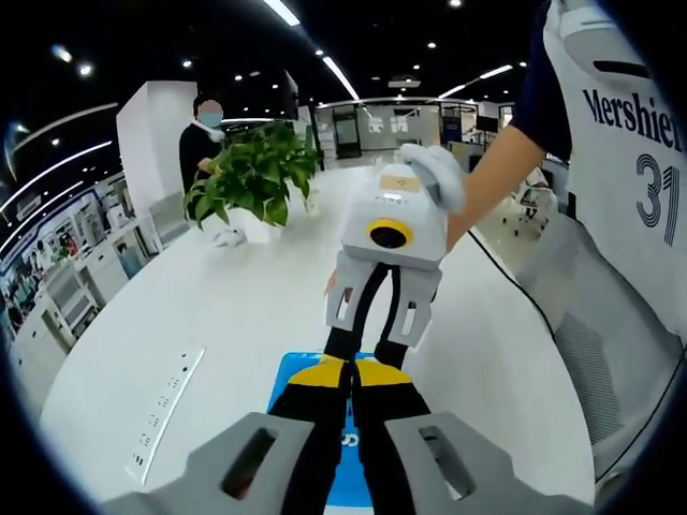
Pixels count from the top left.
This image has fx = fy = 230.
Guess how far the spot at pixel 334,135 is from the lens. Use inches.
Somewhere near 239.1 in.
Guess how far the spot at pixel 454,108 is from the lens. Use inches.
Somewhere near 194.4 in.
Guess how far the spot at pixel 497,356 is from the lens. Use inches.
Somewhere near 9.6 in.
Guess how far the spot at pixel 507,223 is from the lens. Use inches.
Somewhere near 89.5 in.
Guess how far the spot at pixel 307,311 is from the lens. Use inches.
Somewhere near 15.1 in.
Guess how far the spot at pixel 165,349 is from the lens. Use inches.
Somewhere near 12.1 in.
